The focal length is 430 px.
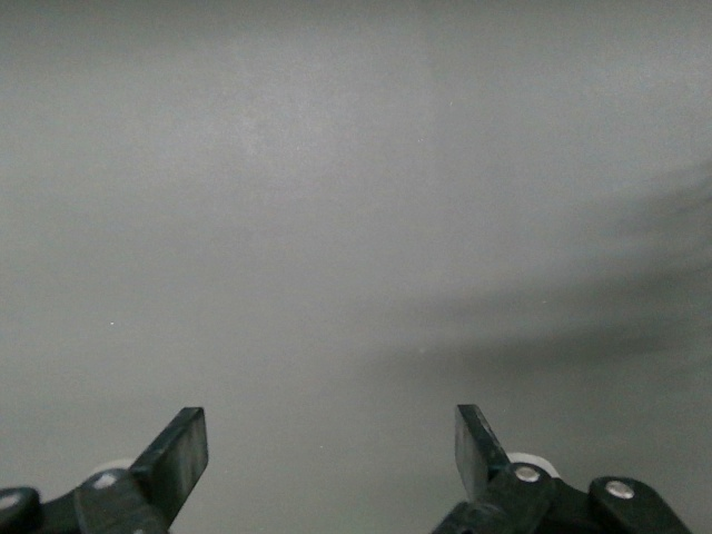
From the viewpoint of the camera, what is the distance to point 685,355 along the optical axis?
0.523m

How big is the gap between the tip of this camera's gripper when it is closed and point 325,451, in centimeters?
43.9

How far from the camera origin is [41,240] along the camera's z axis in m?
0.532

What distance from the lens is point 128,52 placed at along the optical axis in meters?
0.491

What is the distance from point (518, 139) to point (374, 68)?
182mm

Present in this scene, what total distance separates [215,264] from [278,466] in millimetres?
281

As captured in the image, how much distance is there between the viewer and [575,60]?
0.472 meters

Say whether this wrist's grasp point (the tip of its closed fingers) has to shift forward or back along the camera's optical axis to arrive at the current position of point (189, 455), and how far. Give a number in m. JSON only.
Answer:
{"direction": "back", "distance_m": 0.028}

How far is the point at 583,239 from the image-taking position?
505mm

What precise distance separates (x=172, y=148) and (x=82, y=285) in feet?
0.690

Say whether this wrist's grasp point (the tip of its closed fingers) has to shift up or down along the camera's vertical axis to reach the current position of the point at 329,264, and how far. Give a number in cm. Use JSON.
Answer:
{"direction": "up", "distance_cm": 7.1}

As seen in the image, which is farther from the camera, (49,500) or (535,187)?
(49,500)

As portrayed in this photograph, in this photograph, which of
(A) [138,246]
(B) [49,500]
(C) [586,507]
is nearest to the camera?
(C) [586,507]

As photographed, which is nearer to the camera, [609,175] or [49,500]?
[609,175]

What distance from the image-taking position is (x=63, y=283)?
54.1cm

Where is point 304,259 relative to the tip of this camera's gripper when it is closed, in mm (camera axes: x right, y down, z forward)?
(-56, -77, 359)

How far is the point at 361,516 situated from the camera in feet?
1.900

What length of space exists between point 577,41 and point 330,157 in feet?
0.983

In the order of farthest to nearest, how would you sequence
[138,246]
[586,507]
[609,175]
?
[138,246] > [609,175] > [586,507]

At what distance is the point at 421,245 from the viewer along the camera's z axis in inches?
20.23

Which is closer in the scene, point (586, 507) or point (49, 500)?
point (586, 507)

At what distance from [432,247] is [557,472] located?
337 mm

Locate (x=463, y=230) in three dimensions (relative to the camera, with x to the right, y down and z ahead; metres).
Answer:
(0.122, -0.048, 0.509)

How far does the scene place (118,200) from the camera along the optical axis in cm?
52.0

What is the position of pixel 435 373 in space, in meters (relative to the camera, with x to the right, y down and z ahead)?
(0.095, 0.127, 0.540)

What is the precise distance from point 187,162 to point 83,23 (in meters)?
0.190

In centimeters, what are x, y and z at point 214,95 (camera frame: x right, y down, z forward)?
(-16.8, -20.4, 49.5)
